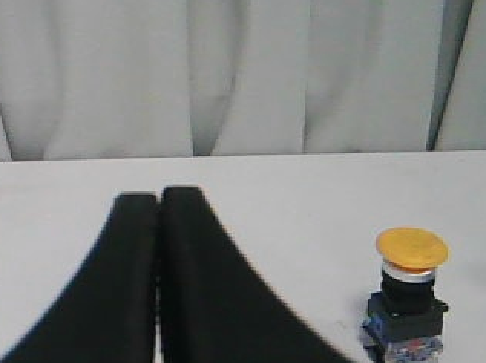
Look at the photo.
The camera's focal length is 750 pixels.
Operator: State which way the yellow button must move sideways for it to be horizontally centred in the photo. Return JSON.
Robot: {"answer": "left"}
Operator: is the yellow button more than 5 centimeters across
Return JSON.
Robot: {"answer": false}
